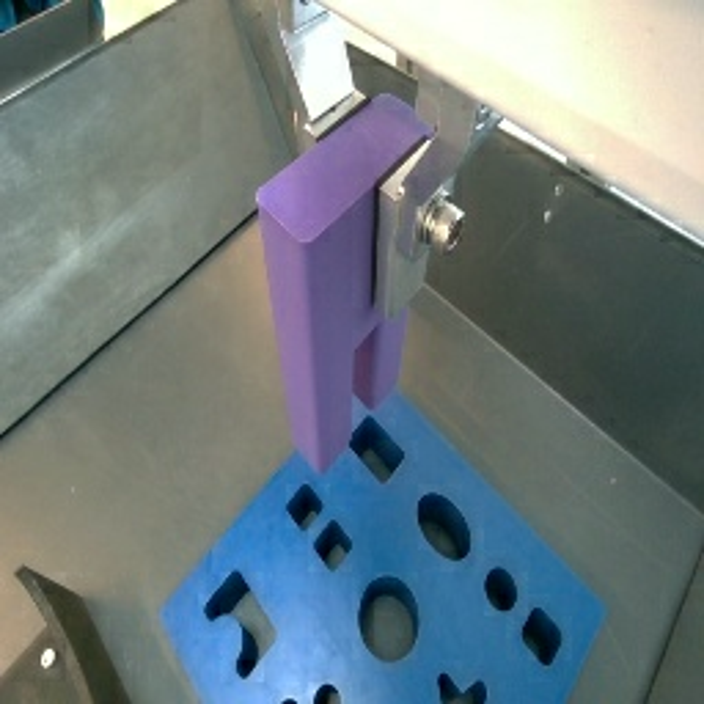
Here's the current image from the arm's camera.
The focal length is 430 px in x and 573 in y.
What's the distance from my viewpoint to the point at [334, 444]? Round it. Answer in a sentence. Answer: From the lens, the point at [334, 444] is about 7 in away.
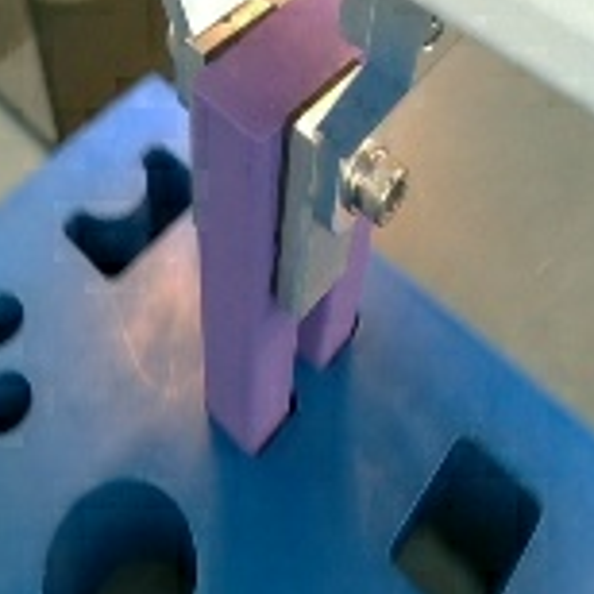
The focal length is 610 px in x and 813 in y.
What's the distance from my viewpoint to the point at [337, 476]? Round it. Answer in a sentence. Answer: From the lens, the point at [337, 476] is about 7 in away.
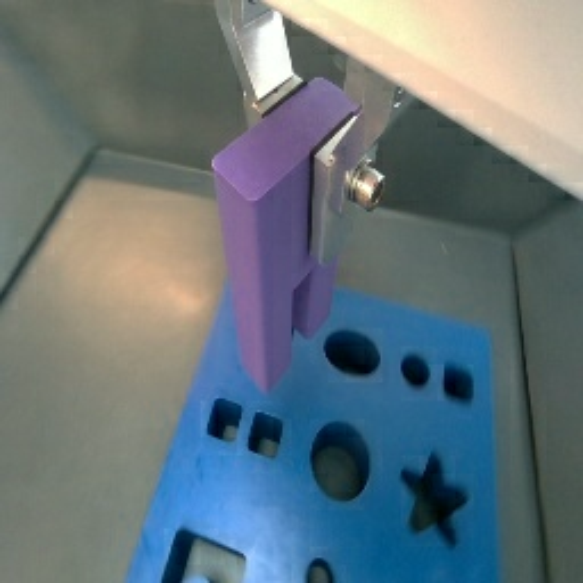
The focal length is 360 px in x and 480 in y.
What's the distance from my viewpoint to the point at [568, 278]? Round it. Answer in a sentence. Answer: From the lens, the point at [568, 278] is about 12 in away.
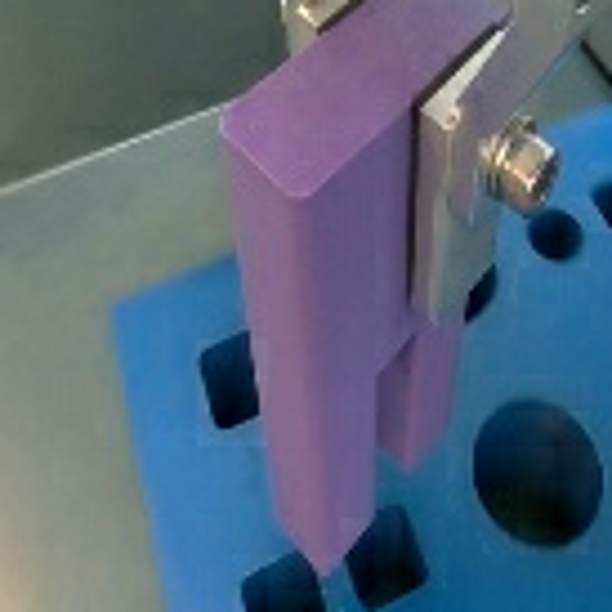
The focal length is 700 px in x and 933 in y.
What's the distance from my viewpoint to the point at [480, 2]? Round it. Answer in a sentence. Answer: From the lens, the point at [480, 2] is about 5 in away.
